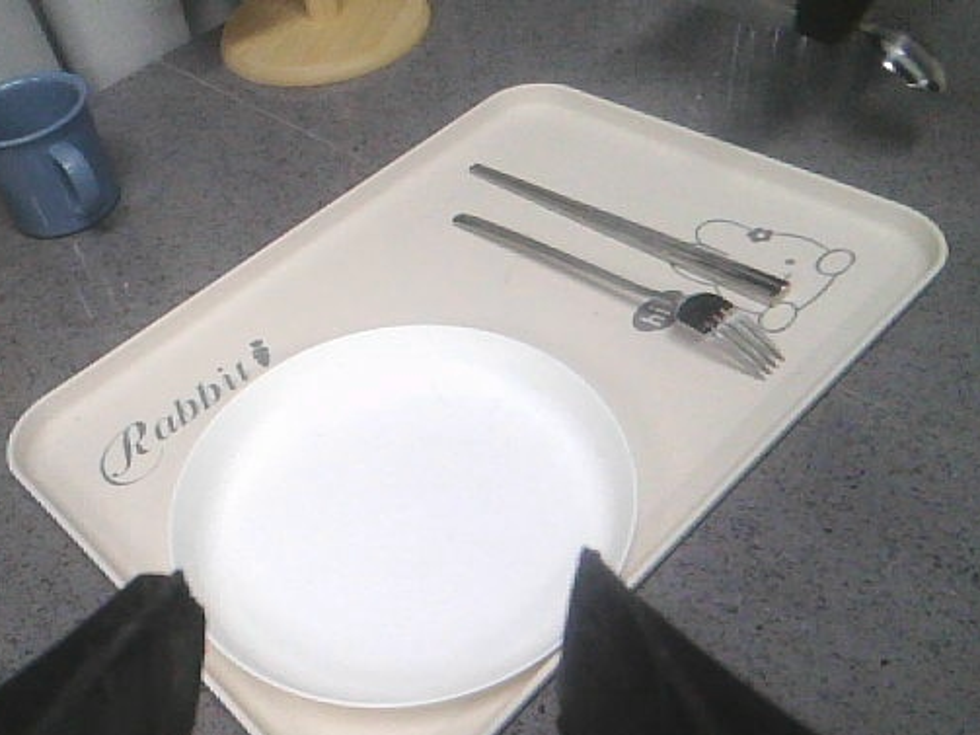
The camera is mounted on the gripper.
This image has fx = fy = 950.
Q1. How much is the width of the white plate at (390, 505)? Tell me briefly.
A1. In reality, the white plate at (390, 505) is 0.180m wide.

